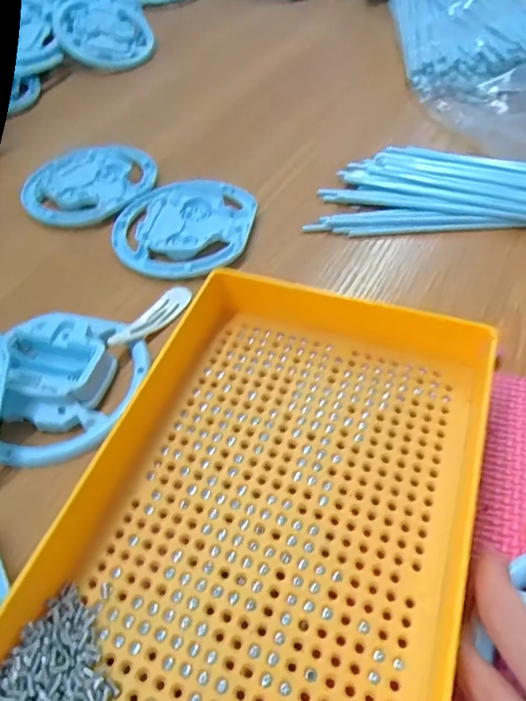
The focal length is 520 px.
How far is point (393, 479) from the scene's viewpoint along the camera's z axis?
9.04 inches

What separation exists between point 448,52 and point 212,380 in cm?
42.3

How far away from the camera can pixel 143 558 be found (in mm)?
215

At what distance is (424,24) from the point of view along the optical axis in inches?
21.41

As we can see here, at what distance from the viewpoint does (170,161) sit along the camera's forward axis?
0.535 metres

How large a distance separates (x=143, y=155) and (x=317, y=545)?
0.349 meters

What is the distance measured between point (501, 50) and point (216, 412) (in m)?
0.445

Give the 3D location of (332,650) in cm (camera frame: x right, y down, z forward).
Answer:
(2.5, 10.8, 18.8)

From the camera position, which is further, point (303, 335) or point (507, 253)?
point (507, 253)

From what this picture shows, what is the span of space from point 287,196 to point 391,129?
0.428 feet

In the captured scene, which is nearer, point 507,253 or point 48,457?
point 48,457

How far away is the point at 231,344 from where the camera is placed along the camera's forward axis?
0.936ft

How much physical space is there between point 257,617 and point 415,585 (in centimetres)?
6.2

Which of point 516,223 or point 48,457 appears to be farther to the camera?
point 516,223

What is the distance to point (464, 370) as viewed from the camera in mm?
263

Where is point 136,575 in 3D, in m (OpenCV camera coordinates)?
(-0.051, 0.091, 0.211)

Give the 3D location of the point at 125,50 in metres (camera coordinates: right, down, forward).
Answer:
(-0.150, -0.328, 0.571)

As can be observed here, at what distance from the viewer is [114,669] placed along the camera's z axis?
7.46 inches

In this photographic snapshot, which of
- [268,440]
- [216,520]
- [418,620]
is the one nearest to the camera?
[418,620]

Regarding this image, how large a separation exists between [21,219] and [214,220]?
0.149 m

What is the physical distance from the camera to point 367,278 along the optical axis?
0.344 meters

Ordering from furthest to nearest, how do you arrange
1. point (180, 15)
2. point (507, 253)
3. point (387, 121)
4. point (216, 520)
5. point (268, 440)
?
point (180, 15) > point (387, 121) > point (507, 253) > point (268, 440) > point (216, 520)

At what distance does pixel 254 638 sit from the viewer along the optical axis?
0.631 feet
